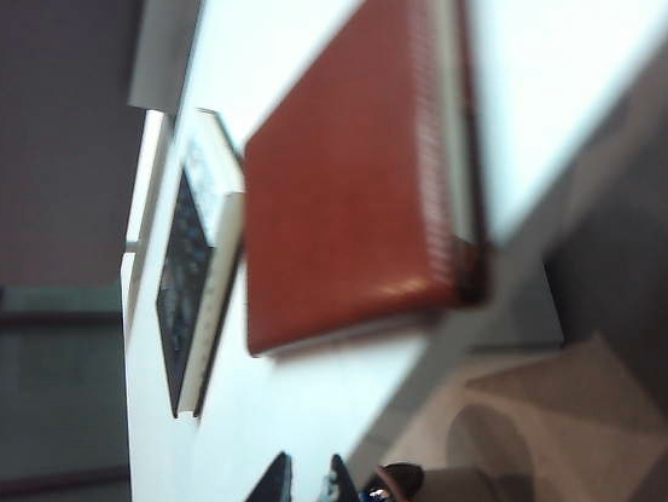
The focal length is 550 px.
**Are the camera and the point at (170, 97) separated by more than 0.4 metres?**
yep

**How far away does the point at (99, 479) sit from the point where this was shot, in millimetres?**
Maybe 3101 millimetres.

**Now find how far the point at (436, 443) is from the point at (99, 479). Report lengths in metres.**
They're about 2.391 metres apart.

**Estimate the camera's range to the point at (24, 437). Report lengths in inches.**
It's 123.3 inches away.

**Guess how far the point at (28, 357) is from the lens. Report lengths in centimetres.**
It's roughly 342.7 centimetres from the lens.

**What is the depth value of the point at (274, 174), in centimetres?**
32.1 centimetres.

